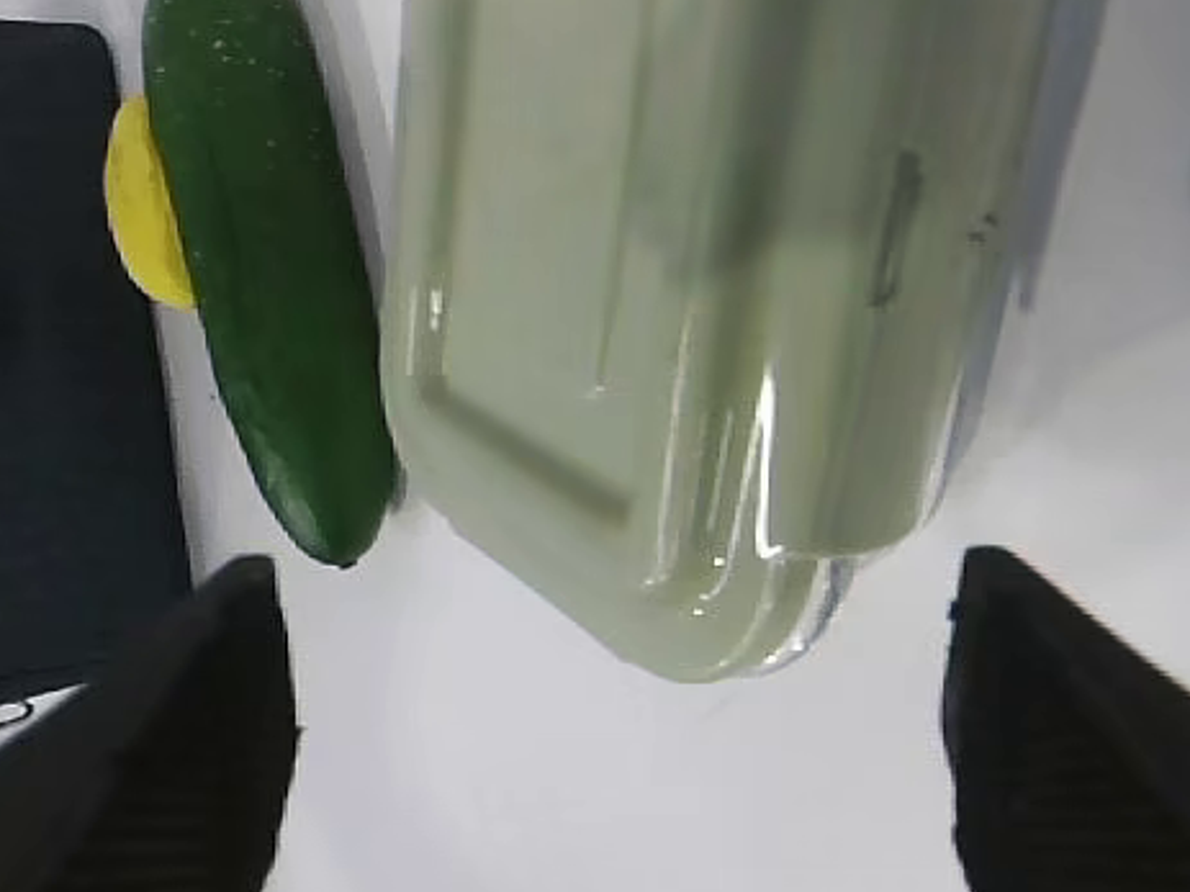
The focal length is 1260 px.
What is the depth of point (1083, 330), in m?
0.183
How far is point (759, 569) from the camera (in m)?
0.161
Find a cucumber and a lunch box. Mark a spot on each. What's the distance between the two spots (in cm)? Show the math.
Cucumber: pixel (263, 273), depth ~ 31.9 cm
Lunch box: pixel (695, 214), depth ~ 15.6 cm
Difference across the image ~ 10.0 cm
Depth difference = 31.9 - 15.6 = 16.3 cm
Straight-line distance = sqrt(difference across the image**2 + depth difference**2) = sqrt(10.0**2 + 16.3**2) = 19.1 cm
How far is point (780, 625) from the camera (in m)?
0.164
